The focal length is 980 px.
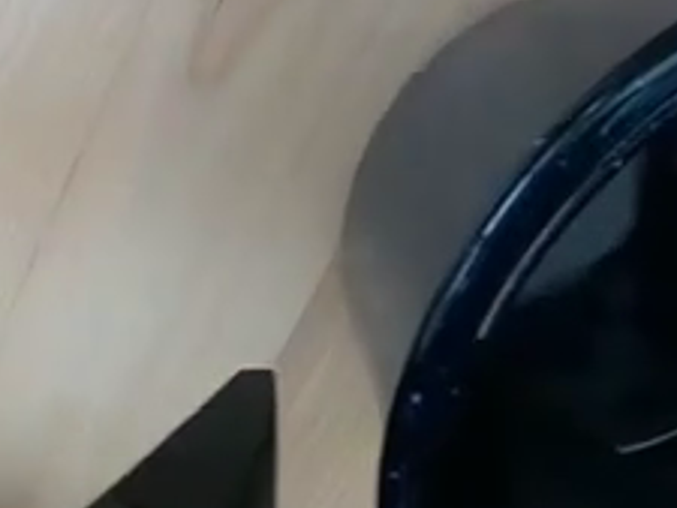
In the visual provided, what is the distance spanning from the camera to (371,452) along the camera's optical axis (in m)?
0.193

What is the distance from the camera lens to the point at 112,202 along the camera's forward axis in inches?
6.72

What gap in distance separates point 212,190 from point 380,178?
0.099 feet

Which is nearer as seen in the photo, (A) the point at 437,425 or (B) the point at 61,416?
(A) the point at 437,425

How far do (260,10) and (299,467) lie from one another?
3.45 inches

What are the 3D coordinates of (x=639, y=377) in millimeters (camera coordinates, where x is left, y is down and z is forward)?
(-48, 20, 164)

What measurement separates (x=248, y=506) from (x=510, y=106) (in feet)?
0.368

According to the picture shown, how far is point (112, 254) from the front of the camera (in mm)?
174

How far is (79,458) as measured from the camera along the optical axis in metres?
0.184

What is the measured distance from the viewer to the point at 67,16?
0.526 feet

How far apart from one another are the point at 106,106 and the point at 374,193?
1.97 inches

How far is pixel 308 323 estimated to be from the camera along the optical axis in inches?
7.21

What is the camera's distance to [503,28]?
0.171 meters

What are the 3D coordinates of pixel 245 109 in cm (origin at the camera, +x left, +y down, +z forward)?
(1.7, -2.5, 17.0)

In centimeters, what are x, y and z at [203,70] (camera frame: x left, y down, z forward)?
(2.4, -3.2, 16.7)

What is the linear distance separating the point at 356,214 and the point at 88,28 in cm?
5.8

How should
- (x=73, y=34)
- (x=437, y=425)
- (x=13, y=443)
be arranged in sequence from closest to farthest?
(x=437, y=425), (x=73, y=34), (x=13, y=443)

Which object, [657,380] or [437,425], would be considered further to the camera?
[657,380]

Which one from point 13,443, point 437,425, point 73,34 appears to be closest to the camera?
point 437,425

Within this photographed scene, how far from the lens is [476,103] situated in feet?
0.571

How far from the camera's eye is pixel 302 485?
19.3 cm

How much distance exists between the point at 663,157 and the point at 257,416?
96 millimetres
